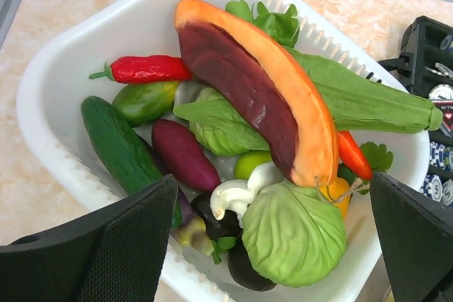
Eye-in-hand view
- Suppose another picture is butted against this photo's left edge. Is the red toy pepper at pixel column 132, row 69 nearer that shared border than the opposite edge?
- Yes.
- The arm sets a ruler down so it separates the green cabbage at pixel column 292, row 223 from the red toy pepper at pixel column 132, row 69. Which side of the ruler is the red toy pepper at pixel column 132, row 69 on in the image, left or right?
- Left.
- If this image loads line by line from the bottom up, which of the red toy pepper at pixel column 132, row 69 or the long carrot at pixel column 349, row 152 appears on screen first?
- The long carrot.
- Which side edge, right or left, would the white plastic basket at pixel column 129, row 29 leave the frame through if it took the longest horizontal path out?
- Right.
